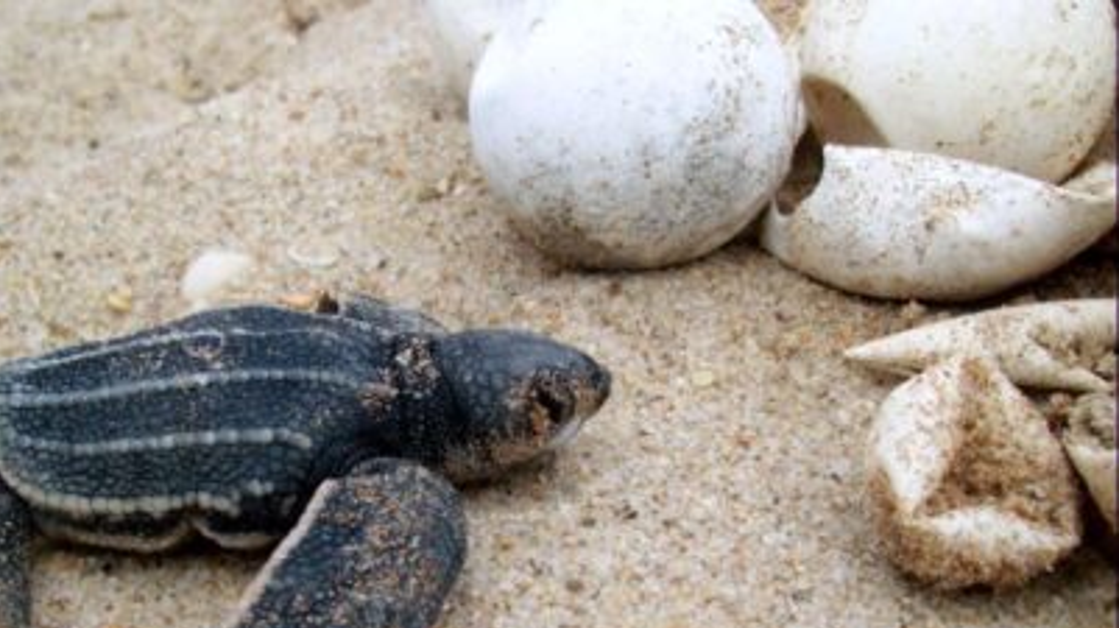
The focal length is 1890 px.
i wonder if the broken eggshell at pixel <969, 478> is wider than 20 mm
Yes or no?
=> Yes
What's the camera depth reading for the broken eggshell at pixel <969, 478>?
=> 266 mm
